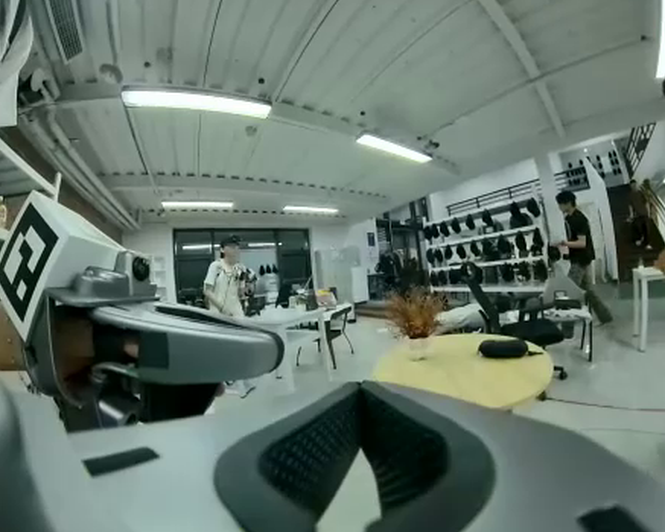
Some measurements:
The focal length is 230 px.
Determine whether the spot at <466, 294> is positioned farther from the camera than the case near <501, 348>. True or false?
true
Tell me which of the spot at <340, 228> and the spot at <420, 157> sits nearer to the lens.
the spot at <420, 157>
Distance of the spot at <262, 350> from the lens?
0.4 feet
